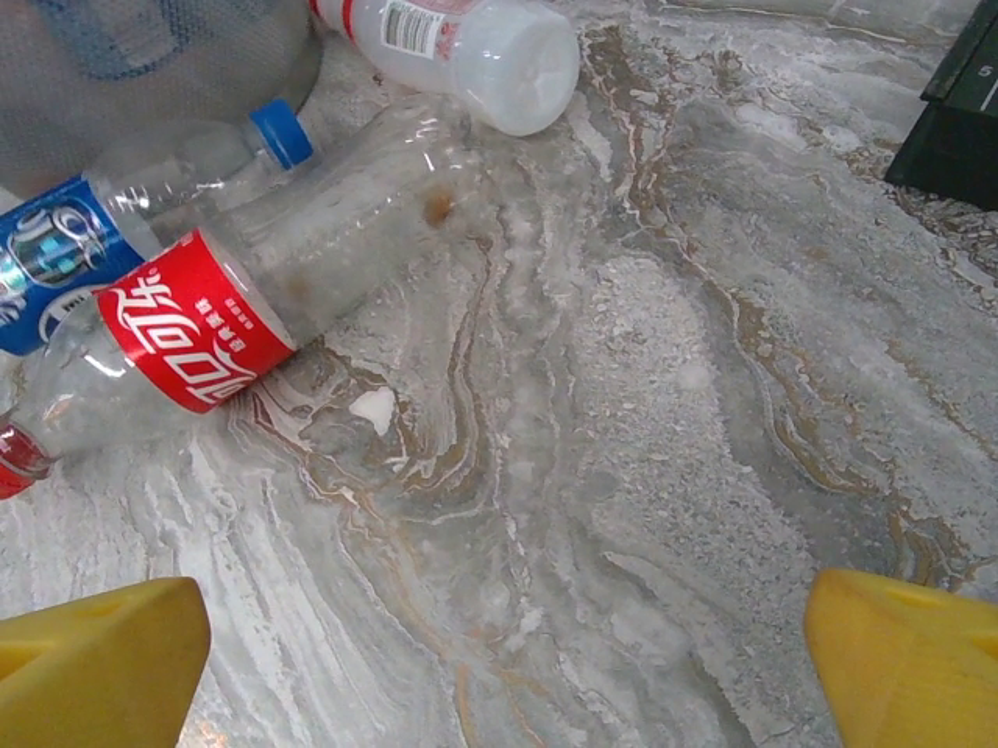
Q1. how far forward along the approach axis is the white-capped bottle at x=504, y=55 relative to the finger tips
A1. 8.5 in

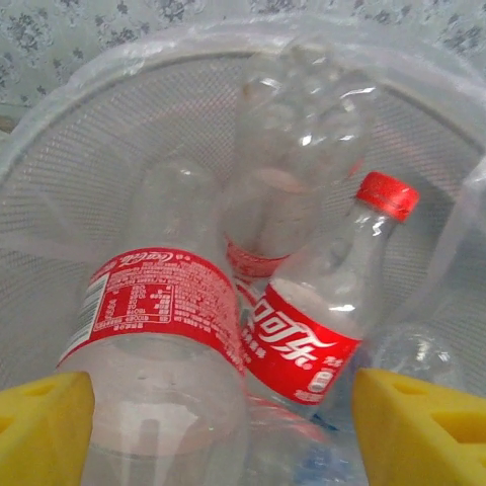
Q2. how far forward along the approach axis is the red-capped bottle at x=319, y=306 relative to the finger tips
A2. 4.3 in

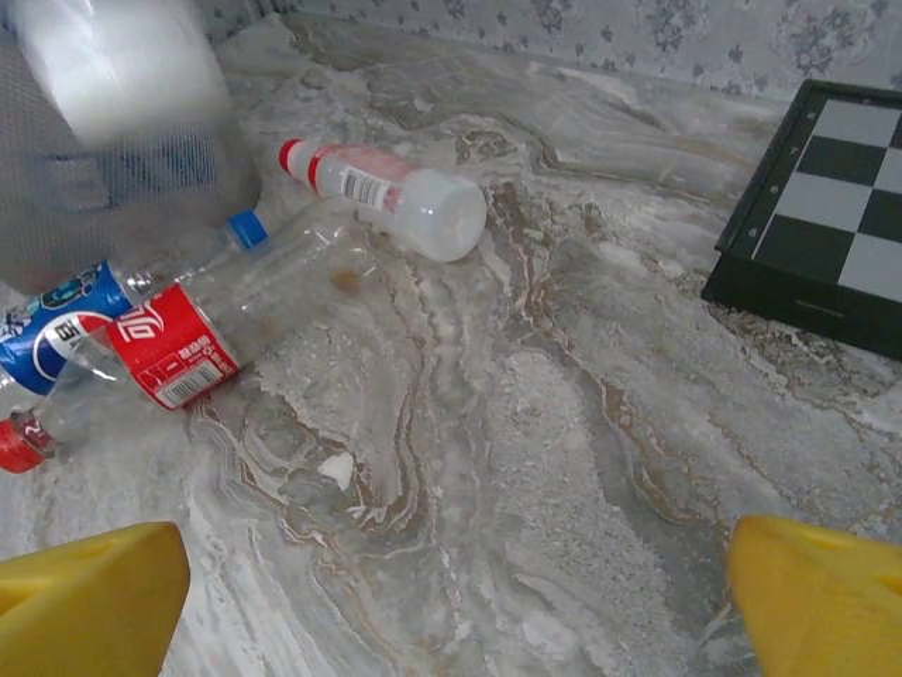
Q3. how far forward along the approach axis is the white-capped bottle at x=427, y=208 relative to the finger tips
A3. 10.2 in

